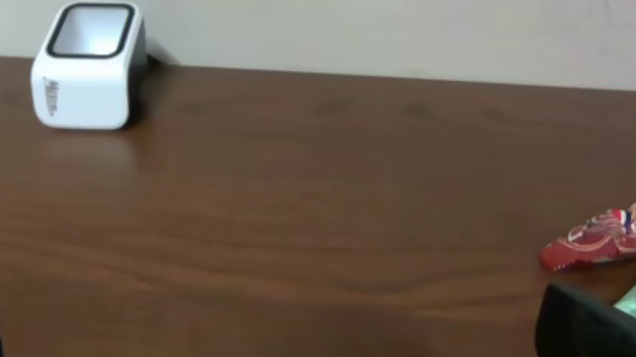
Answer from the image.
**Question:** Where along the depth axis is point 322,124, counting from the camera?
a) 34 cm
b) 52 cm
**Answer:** b)

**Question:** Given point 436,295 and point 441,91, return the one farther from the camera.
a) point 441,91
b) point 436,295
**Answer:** a)

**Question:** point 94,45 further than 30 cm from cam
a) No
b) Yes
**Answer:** b)

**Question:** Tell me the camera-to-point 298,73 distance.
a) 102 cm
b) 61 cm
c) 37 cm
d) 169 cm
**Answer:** b)

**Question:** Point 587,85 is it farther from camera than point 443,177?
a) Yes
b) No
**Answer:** a)

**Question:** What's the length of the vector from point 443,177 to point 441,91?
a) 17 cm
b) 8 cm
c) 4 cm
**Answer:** a)

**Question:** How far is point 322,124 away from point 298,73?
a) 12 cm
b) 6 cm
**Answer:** a)

